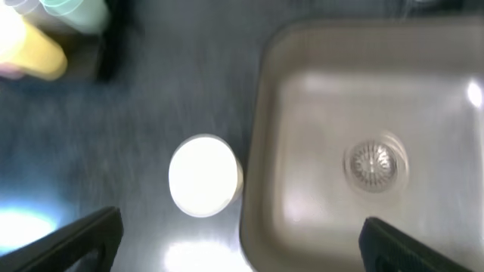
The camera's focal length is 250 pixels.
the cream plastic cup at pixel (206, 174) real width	8.0 cm
